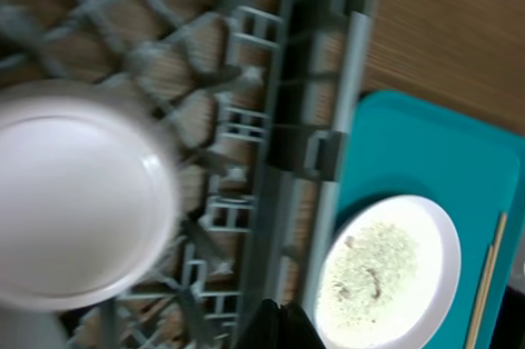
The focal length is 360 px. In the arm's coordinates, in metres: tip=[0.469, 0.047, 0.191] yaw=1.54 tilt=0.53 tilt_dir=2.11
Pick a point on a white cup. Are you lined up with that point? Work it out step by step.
White cup: pixel (53, 203)
Where the gripper would land: (164, 194)
Offset right in the image ≈ -0.059 m
Offset up in the image ≈ 0.015 m (measured in the arm's xy plane; from this camera angle, the point appears below the landing spot)
Image right, in the arm's axes = (cos(yaw), sin(yaw)) = (cos(1.54), sin(1.54)) = (0.031, 1.000)
Image up, in the arm's axes = (-sin(yaw), cos(yaw)) = (-1.000, 0.031)
Move = offset right × image right + offset up × image up = -0.059 × (0.031, 1.000) + 0.015 × (-1.000, 0.031) = (-0.017, -0.059) m
Target = tip + move = (0.469, 0.047) + (-0.017, -0.059) = (0.452, -0.012) m
Length of the move = √((-0.017)² + (-0.059)²) = 0.061 m
Lined up (within 0.02 m)? 0.061 ≥ 0.02, so no
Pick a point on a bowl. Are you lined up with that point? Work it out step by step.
Bowl: pixel (373, 338)
Where the gripper would land: (164, 194)
Offset right in the image ≈ 0.205 m
Offset up in the image ≈ -0.173 m
Image right, in the arm's axes = (cos(yaw), sin(yaw)) = (cos(1.54), sin(1.54)) = (0.031, 1.000)
Image up, in the arm's axes = (-sin(yaw), cos(yaw)) = (-1.000, 0.031)
Move = offset right × image right + offset up × image up = 0.205 × (0.031, 1.000) + (-0.173) × (-1.000, 0.031) = (0.179, 0.200) m
Target = tip + move = (0.469, 0.047) + (0.179, 0.200) = (0.648, 0.247) m
Length of the move = √(0.179² + 0.200²) = 0.268 m
Lined up (within 0.02 m)? 0.268 ≥ 0.02, so no
